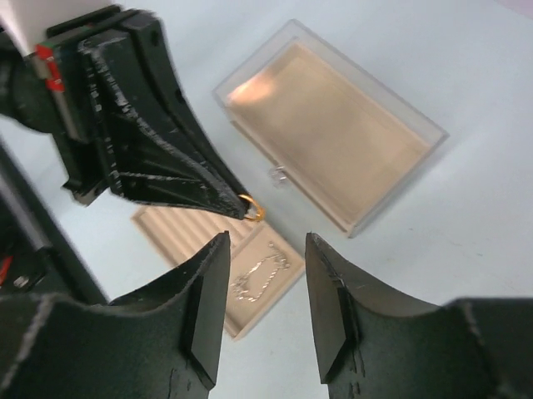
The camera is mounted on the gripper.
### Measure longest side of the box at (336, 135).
24 centimeters

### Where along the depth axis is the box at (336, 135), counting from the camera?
41 centimeters

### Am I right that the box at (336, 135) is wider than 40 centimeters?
no

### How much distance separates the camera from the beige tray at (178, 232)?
46 centimeters

